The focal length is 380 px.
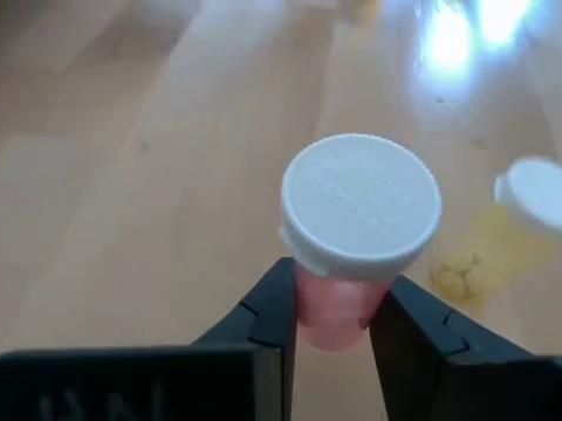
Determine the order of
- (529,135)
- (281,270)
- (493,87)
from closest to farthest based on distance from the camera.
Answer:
1. (281,270)
2. (529,135)
3. (493,87)

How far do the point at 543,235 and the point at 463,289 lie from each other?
1.89 inches

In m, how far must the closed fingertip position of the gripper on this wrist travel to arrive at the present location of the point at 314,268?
0.041

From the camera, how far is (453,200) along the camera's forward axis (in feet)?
0.603

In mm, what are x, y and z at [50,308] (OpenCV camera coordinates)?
(-82, 35, 140)

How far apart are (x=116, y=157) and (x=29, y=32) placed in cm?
11.7

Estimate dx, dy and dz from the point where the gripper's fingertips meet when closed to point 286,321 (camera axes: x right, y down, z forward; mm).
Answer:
(-16, 0, -39)

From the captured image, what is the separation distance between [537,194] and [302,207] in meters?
0.087

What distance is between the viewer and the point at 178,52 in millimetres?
233

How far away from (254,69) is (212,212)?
0.106 metres

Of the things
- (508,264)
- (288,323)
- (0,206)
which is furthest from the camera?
(0,206)

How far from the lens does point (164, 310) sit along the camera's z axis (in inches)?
5.60

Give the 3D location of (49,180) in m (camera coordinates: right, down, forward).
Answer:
(-0.101, -0.013, 0.171)

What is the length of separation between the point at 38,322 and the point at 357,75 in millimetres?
208

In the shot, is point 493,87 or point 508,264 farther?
point 493,87

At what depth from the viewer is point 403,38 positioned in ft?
0.874

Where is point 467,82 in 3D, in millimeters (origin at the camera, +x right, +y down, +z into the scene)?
(124, -85, 243)

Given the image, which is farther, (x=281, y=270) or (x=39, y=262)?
(x=39, y=262)

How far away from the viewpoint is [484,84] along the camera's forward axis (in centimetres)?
24.2

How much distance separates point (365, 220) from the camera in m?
0.067

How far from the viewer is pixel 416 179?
0.070 m

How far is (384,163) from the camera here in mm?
72

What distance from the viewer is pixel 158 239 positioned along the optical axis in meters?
0.159

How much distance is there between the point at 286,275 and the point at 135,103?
0.507ft

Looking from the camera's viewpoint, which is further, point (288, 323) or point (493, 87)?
point (493, 87)

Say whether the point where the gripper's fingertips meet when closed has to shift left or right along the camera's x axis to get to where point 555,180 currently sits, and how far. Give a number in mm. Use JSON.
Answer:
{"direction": "right", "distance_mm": 70}

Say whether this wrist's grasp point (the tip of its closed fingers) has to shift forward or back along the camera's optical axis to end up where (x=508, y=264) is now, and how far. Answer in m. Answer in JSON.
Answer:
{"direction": "forward", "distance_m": 0.031}
